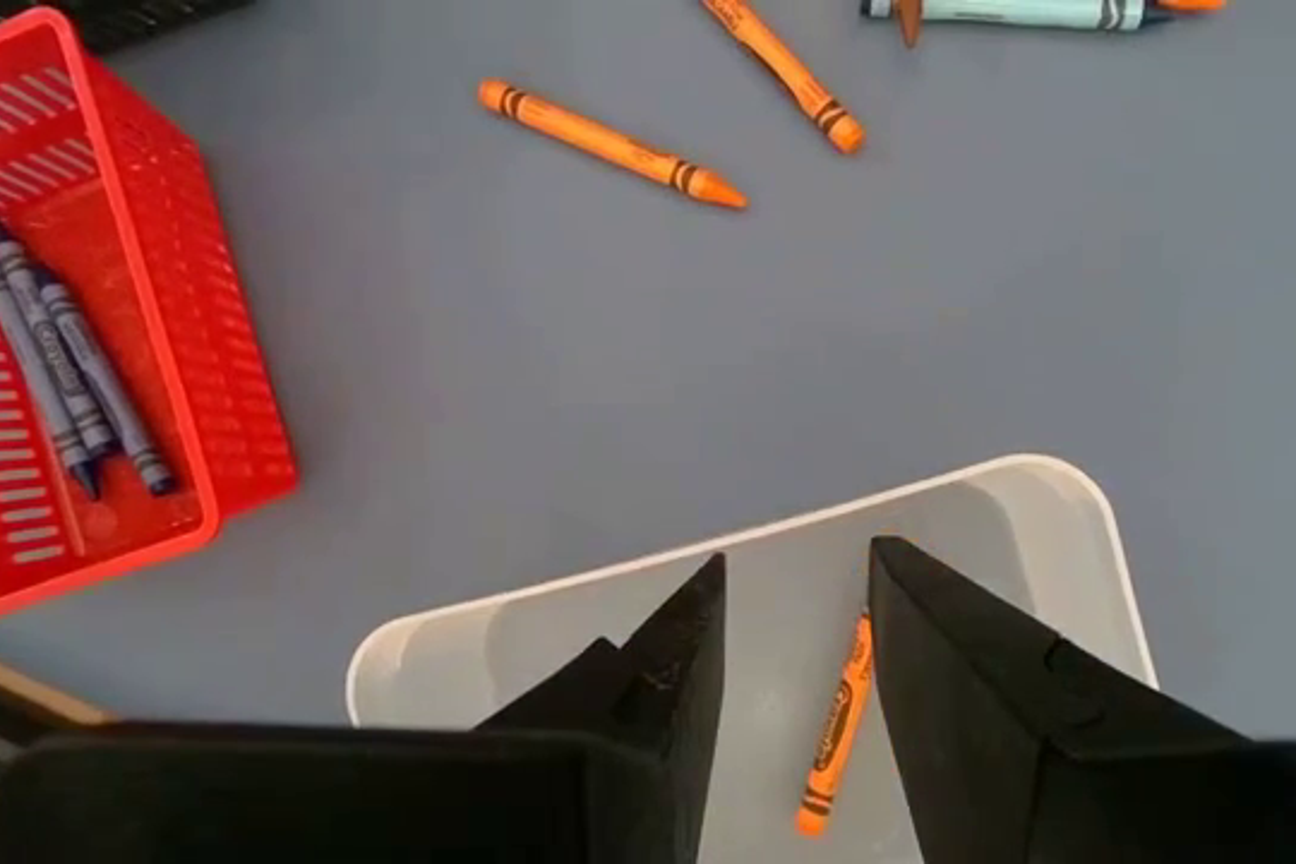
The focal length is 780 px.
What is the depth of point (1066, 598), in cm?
22.1
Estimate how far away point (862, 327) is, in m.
0.24
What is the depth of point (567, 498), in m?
0.25
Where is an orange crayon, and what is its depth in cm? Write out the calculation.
Position in the image: (541, 116)
Opposite edges: (481, 89), (745, 203)
Span in the image = sqrt((745 - 481)**2 + (203 - 89)**2) = 288 px
Real span ~ 9.3 cm
Depth = focal length * real span / span in the image = 780 * 9.3 / 288 = 25.2 cm
